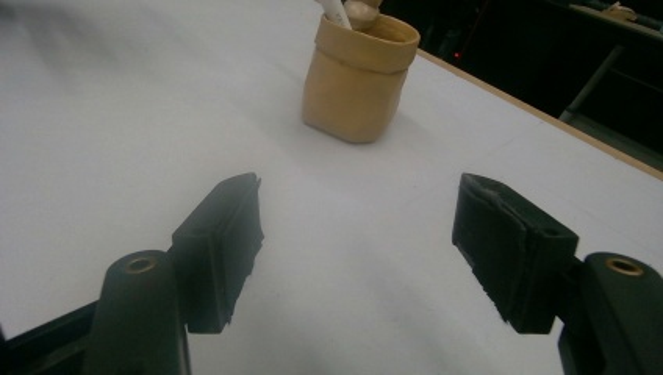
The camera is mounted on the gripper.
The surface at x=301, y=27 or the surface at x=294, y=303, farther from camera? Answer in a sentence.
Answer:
It's the surface at x=301, y=27.
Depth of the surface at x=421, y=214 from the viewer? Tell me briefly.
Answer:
Roughly 21.0 cm from the viewpoint.
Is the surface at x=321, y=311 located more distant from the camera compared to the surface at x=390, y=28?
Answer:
No.
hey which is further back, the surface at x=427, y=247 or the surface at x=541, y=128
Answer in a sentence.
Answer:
The surface at x=541, y=128 is the farther one.
